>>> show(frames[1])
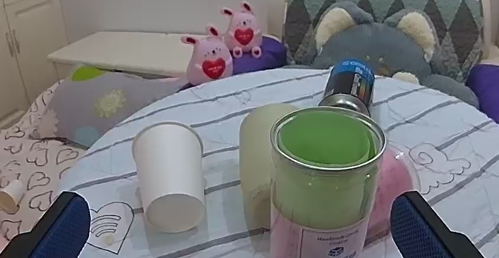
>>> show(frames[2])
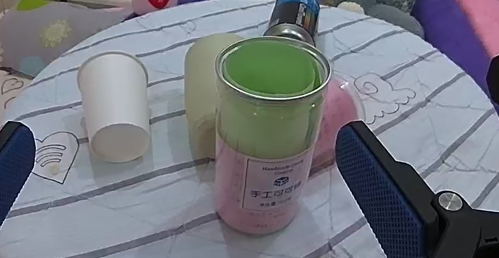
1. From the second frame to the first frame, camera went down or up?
Up
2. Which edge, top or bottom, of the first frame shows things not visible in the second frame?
Top
